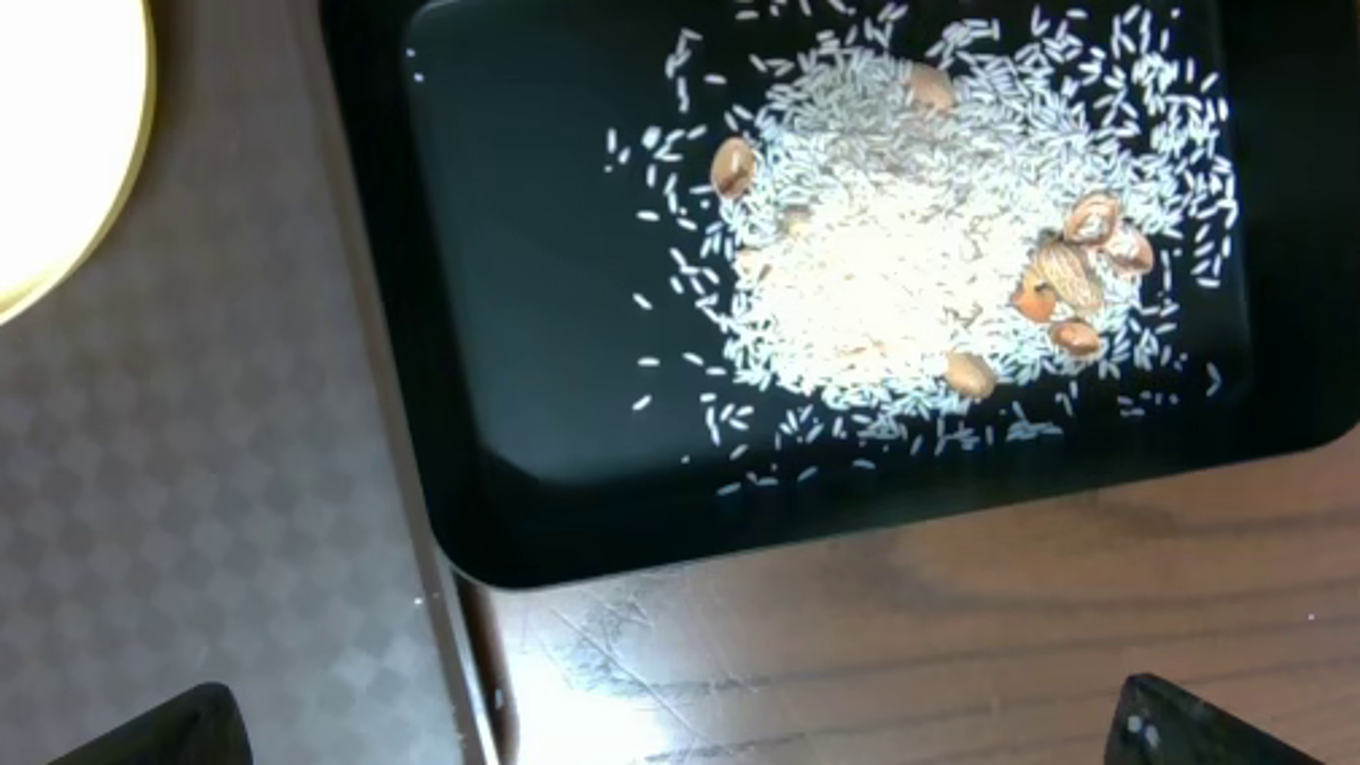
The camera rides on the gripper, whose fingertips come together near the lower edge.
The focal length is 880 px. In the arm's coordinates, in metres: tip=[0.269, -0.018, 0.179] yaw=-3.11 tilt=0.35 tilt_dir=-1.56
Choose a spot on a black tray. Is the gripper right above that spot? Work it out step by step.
Black tray: at (515, 254)
Going straight down, the gripper lands at: (659, 500)
Error right in the picture ≈ -0.045 m
Error up in the picture ≈ 0.078 m
Picture right, in the arm's axes = (cos(yaw), sin(yaw)) = (cos(-3.11), sin(-3.11)) = (-1.000, -0.032)
Picture up, in the arm's axes = (-sin(yaw), cos(yaw)) = (0.032, -1.000)
Move = error right × picture right + error up × picture up = -0.045 × (-1.000, -0.032) + 0.078 × (0.032, -1.000) = (0.047, -0.077) m
Target = tip + move = (0.269, -0.018) + (0.047, -0.077) = (0.316, -0.095) m
Distance to move = √(0.047² + (-0.077)²) = 0.090 m
Lined up (within 0.02 m)? 0.090 ≥ 0.02, so no
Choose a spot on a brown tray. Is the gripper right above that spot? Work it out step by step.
Brown tray: at (114, 499)
Going straight down, the gripper lands at: (659, 500)
Error right in the picture ≈ -0.179 m
Error up in the picture ≈ 0.000 m
Picture right, in the arm's axes = (cos(yaw), sin(yaw)) = (cos(-3.11), sin(-3.11)) = (-1.000, -0.032)
Picture up, in the arm's axes = (-sin(yaw), cos(yaw)) = (0.032, -1.000)
Move = error right × picture right + error up × picture up = -0.179 × (-1.000, -0.032) + 0.000 × (0.032, -1.000) = (0.179, 0.006) m
Target = tip + move = (0.269, -0.018) + (0.179, 0.006) = (0.448, -0.012) m
Distance to move = √(0.179² + 0.006²) = 0.179 m
Lined up (within 0.02 m)? 0.179 ≥ 0.02, so no
